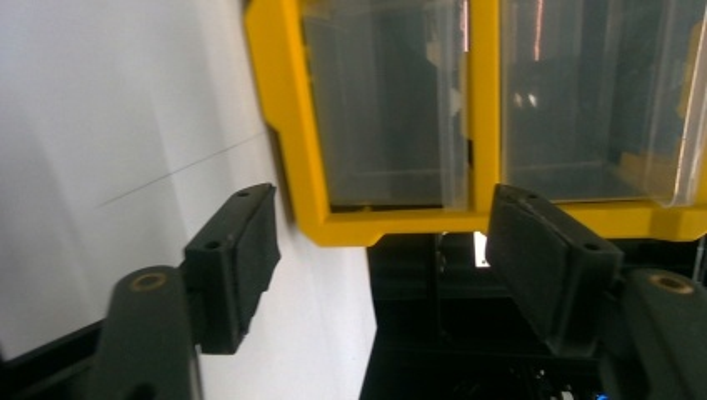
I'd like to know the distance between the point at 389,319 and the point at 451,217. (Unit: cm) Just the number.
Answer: 118.9
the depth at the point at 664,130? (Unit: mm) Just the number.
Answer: 161
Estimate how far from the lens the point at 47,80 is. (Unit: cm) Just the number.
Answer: 9.1
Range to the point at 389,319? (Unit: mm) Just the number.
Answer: 1300
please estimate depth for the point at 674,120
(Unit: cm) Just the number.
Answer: 15.9
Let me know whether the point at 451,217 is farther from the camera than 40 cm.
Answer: no
